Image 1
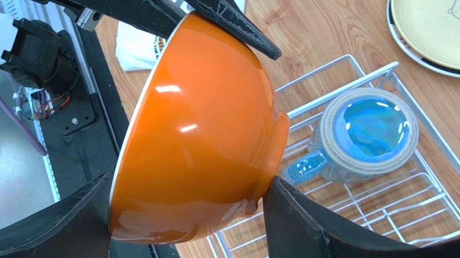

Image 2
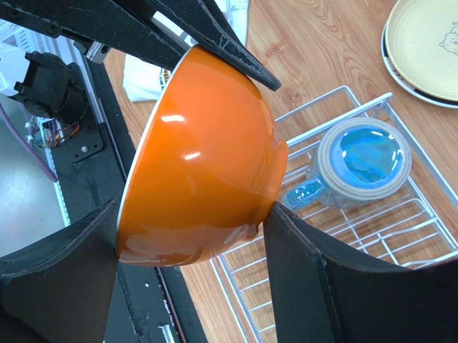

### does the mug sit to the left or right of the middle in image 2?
right

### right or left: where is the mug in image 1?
right

